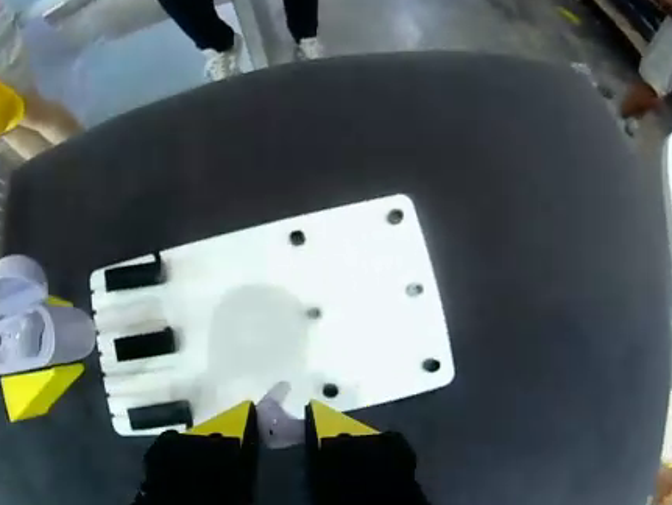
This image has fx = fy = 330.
1. Range to the spot at (540,240) in millimetres?
Depth: 264 millimeters.
2. Where along the depth axis is the spot at (378,222), counting from the camera in millimetres?
The camera is 261 millimeters from the spot at (378,222).
3. Distance from the spot at (378,222) to the spot at (389,229) in millimetres?
The distance is about 11 millimeters.
4. What is the depth value of the spot at (315,236) in millimetres?
Somewhere near 257 millimeters.
5. What distance separates the spot at (315,236) from the spot at (173,170) in millimetres?
151 millimeters
6. the depth at the spot at (173,170) in millimetres?
Its depth is about 277 millimeters.
7. Work out how far the spot at (389,229) is from the camera's viewpoint. Answer in millimetres.
It's 259 millimeters away.
